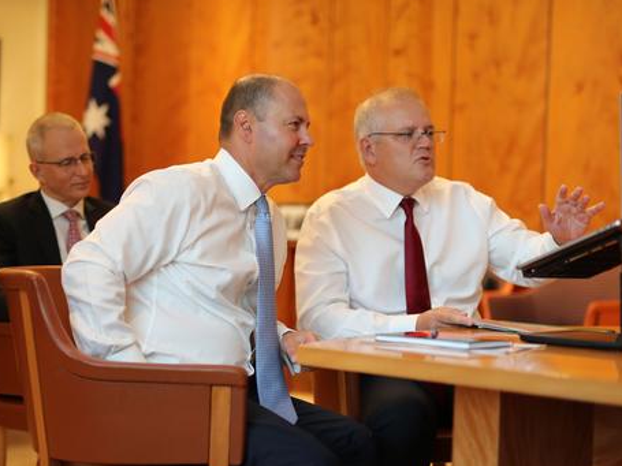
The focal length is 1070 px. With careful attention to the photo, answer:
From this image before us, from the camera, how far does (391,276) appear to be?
3224 millimetres

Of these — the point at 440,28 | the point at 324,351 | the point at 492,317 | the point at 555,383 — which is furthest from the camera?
the point at 440,28

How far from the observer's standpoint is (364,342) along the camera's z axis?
2.21 metres

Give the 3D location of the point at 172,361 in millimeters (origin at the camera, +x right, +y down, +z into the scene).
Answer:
(-316, 294, 2451)

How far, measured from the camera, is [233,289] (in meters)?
2.59

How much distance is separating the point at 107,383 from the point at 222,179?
26.5 inches

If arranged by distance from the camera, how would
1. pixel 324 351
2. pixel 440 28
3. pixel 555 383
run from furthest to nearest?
pixel 440 28, pixel 324 351, pixel 555 383

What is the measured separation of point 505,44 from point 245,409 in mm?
4519

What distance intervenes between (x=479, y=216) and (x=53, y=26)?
6029mm

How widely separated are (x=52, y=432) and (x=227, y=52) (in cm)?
612

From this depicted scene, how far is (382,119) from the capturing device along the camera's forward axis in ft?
11.0

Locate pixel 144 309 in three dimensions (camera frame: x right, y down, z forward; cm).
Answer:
(-39, 18, 249)

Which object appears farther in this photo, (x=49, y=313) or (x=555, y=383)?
(x=49, y=313)

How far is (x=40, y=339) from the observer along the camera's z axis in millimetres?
2256

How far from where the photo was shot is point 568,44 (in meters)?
5.95

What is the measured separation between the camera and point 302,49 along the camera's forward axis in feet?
24.7

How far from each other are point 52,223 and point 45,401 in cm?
159

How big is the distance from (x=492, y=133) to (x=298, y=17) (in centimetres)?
195

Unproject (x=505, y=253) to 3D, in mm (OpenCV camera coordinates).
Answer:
(613, 65, 3388)

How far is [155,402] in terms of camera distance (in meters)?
2.18

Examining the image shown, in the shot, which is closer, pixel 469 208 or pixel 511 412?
pixel 511 412

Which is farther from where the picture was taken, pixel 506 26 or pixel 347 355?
pixel 506 26

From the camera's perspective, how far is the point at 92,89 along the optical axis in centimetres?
790
